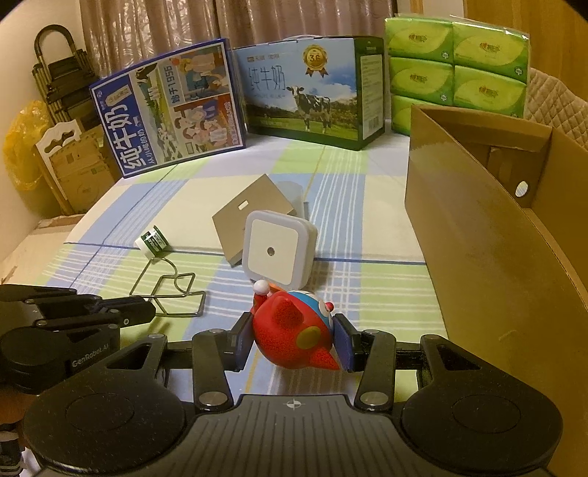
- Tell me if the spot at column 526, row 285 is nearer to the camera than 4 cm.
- No.
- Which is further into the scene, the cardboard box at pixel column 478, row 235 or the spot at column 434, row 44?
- Depth comparison of the cardboard box at pixel column 478, row 235 and the spot at column 434, row 44: the farther is the spot at column 434, row 44.
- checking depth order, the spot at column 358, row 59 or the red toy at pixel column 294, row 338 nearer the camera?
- Between the spot at column 358, row 59 and the red toy at pixel column 294, row 338, the one that comes first in depth is the red toy at pixel column 294, row 338.
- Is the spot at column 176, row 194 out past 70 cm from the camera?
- No.
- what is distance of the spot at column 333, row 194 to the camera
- The distance from the camera to the spot at column 333, row 194 comes out to 34.6 cm.
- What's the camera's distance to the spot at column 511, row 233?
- Relative to the camera, the spot at column 511, row 233 sits at a depth of 9.7 cm.
